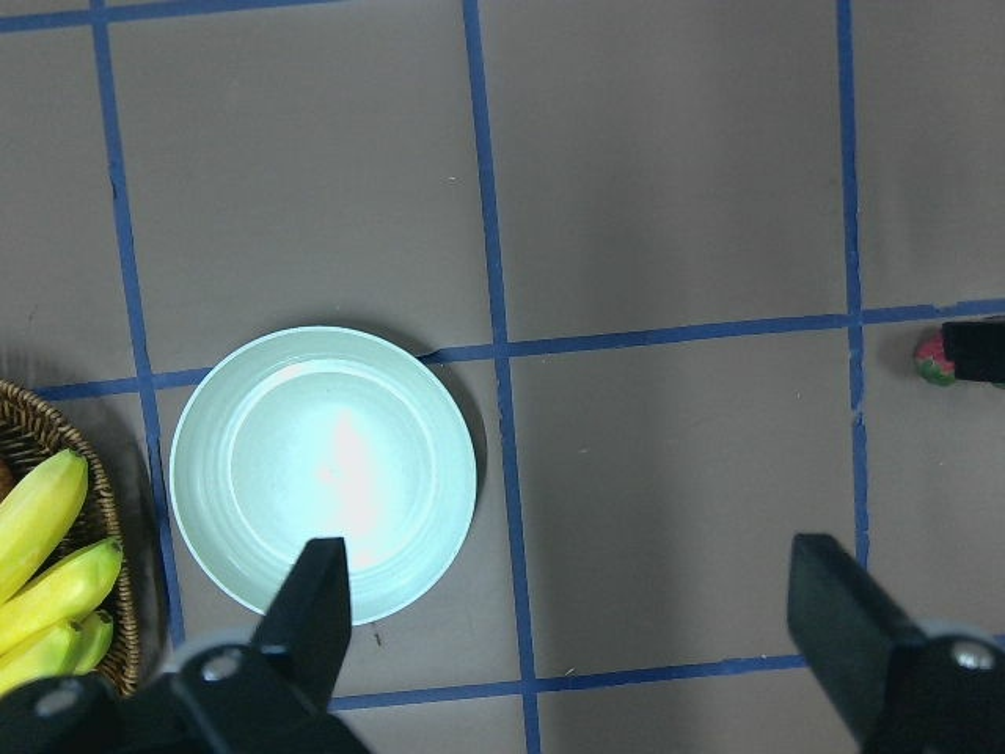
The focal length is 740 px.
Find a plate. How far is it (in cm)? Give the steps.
Pixel: (319, 432)
Edges: (172, 454), (474, 491)
Span in pixels = √((474 − 172)² + (491 − 454)²) = 304 px
Real span ≈ 19.4 cm
Depth = focal length × real span ÷ span in pixels = 740 × 19.4 ÷ 304 = 47.2 cm
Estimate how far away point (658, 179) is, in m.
0.482
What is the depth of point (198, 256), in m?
0.481
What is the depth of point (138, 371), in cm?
48.7
